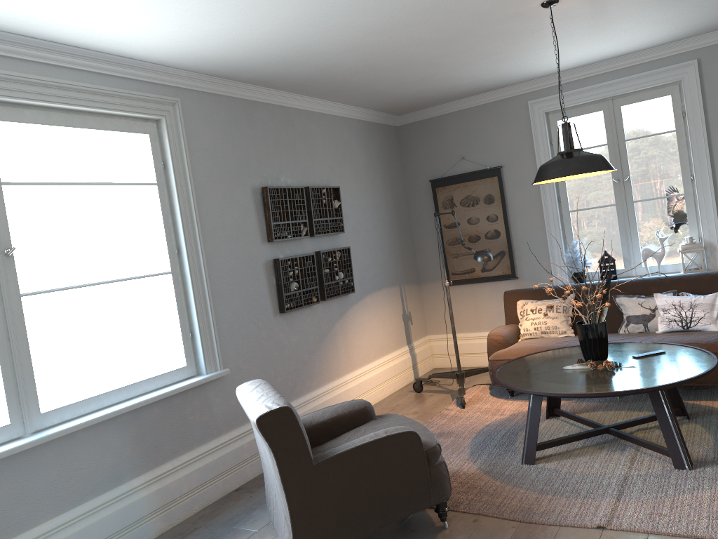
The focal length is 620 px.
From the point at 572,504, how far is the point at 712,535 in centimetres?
64

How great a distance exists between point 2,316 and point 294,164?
2618mm

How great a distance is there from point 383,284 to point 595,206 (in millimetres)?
2124

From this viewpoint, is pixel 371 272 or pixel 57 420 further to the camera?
pixel 371 272

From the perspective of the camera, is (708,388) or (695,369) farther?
(708,388)

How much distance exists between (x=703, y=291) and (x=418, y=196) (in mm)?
2915

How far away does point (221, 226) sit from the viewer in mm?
4276

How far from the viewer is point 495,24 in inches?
160

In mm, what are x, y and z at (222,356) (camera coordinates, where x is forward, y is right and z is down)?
(4148, -910, 605)

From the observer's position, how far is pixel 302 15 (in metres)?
3.40

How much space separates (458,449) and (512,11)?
9.22 feet

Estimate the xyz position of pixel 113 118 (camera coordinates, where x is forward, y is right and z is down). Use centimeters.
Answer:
(366, -144, -86)

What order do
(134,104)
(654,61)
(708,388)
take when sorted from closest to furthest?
(134,104) → (708,388) → (654,61)

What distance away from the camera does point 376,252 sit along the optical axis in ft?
19.8

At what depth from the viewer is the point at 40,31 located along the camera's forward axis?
309 cm

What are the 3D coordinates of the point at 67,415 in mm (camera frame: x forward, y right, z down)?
(3216, -1507, 777)

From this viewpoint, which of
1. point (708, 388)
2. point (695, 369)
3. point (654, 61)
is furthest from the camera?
point (654, 61)

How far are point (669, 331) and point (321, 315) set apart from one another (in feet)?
8.88

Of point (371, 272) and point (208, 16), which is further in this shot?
point (371, 272)

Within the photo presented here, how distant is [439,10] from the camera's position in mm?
3641

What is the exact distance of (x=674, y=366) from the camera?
142 inches

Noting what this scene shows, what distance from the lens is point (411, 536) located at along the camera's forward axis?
305 cm

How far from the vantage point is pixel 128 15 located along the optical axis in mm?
3063
